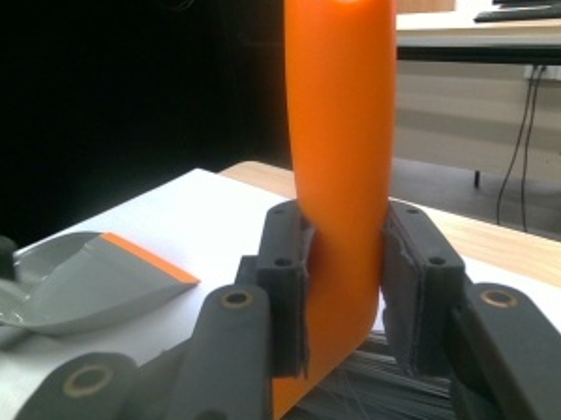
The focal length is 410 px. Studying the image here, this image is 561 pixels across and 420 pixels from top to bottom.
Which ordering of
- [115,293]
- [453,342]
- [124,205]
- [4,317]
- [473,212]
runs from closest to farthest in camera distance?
[453,342], [4,317], [115,293], [124,205], [473,212]

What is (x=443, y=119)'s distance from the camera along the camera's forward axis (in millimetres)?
1412

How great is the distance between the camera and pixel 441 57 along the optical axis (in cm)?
100.9

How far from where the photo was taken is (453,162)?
1.457m

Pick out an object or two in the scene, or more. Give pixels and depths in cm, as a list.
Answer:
- dustpan [85,276]: 44.1 cm

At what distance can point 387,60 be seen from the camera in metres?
0.077

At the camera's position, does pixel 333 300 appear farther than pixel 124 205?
No

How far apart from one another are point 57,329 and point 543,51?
3.311 ft

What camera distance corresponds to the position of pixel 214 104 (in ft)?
3.982

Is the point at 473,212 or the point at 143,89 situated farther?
the point at 473,212

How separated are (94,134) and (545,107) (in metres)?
1.248

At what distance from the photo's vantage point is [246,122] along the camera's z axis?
1.316 m

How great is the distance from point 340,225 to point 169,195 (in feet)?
1.758

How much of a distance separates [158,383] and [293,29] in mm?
66

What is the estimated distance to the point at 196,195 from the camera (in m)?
0.584

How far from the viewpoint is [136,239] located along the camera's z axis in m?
0.503

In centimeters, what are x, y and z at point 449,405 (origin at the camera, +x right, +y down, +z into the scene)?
(10.8, 12.5, 25.3)

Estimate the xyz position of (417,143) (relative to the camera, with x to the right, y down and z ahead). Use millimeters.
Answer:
(523, -254, 1527)
